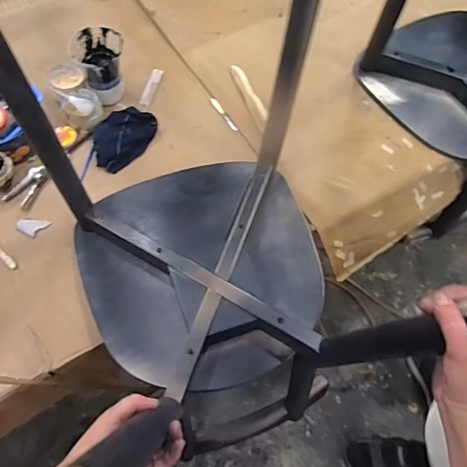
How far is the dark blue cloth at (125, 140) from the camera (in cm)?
93.9
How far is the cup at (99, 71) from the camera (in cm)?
95.3
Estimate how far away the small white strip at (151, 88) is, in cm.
102.2
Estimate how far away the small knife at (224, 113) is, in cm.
99.4
